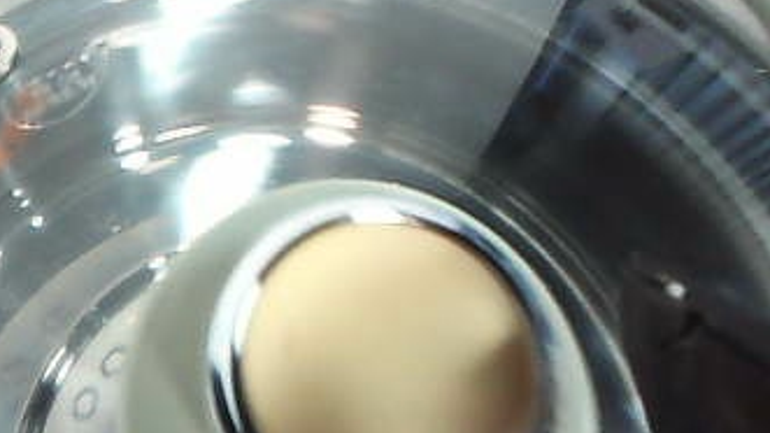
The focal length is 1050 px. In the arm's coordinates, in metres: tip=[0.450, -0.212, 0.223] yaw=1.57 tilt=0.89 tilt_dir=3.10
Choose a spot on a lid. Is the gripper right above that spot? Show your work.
Lid: pixel (161, 47)
Where the gripper would land: (264, 325)
Offset right in the image ~ -0.020 m
Offset up in the image ~ 0.083 m
Image right, in the arm's axes = (cos(yaw), sin(yaw)) = (cos(1.57), sin(1.57)) = (0.001, 1.000)
Image up, in the arm's axes = (-sin(yaw), cos(yaw)) = (-1.000, 0.001)
Move = offset right * image right + offset up * image up = -0.020 * (0.001, 1.000) + 0.083 * (-1.000, 0.001) = (-0.083, -0.020) m
New position = tip + move = (0.450, -0.212) + (-0.083, -0.020) = (0.367, -0.232) m
Distance to move = sqrt((-0.083)**2 + (-0.020)**2) = 0.085 m
Lined up (within 0.02 m)? 0.085 >= 0.02, so no
